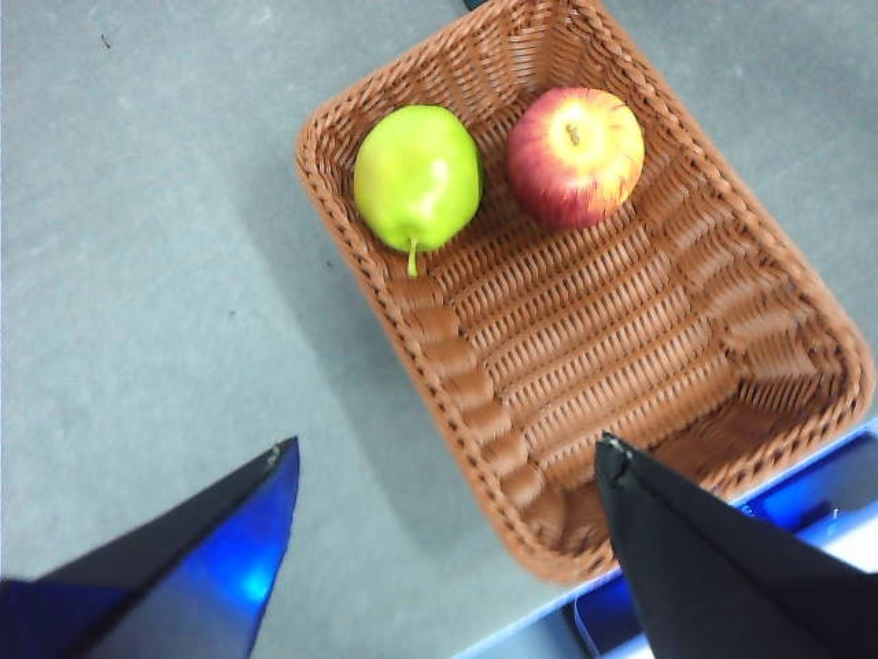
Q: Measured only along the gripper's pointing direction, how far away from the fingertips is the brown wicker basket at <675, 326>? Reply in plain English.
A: The remaining forward travel before the fingers are even with the brown wicker basket at <675, 326> is 8.9 inches.
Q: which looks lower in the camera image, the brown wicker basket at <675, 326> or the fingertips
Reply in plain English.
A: In the camera image, the fingertips appear lower than the brown wicker basket at <675, 326>.
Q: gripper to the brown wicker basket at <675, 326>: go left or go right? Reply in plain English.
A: Measured against the claw, the brown wicker basket at <675, 326> lies right.
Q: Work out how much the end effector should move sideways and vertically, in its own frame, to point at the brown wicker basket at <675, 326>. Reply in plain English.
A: Aligning the claw with the brown wicker basket at <675, 326> in the gripper's own frame takes 5.2 inches to the right and 2.1 inches down.
